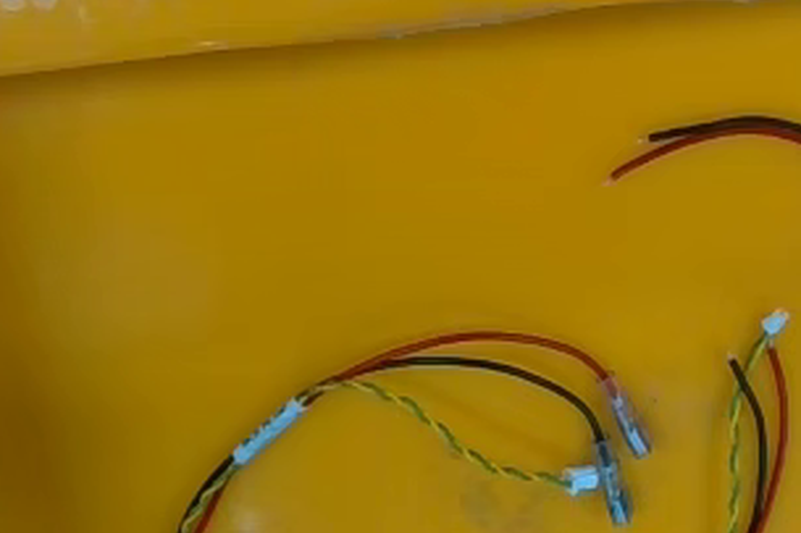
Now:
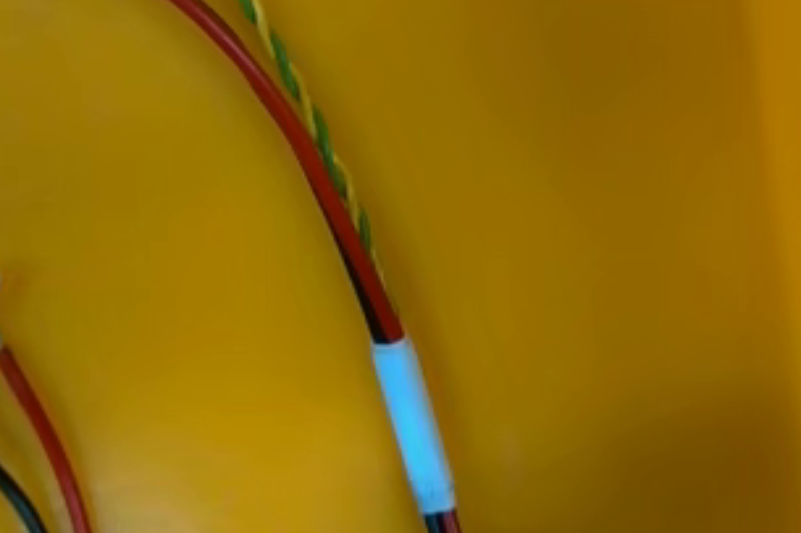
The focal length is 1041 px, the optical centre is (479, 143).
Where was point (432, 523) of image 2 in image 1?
out of view
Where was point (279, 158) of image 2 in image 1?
out of view
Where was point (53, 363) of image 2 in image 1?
[795, 359]
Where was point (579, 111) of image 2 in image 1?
out of view
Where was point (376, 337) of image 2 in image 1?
out of view
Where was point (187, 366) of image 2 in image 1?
out of view
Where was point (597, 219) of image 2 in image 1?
out of view
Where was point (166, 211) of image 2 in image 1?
out of view
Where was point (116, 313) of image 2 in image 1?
out of view
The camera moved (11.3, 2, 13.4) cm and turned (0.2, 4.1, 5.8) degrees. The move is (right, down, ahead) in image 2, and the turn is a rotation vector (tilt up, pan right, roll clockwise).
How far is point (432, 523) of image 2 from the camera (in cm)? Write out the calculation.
In image 1: out of view, so can't triangulate
Estimated depth ≈ 12.7 cm
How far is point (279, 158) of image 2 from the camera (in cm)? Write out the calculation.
In image 1: out of view, so can't triangulate
Estimated depth ≈ 11.7 cm
